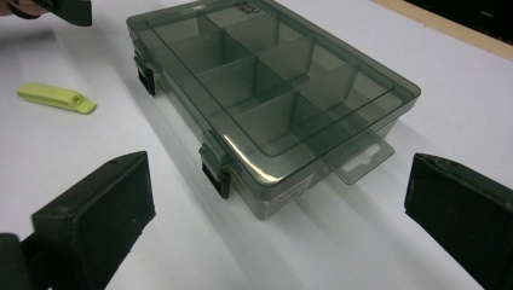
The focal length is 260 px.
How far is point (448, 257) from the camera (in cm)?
15.1
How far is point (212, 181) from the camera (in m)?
0.169
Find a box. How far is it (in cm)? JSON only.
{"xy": [289, 104], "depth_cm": 18.1}
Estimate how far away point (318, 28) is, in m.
0.227
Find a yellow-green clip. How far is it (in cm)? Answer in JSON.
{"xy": [57, 97], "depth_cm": 20.7}
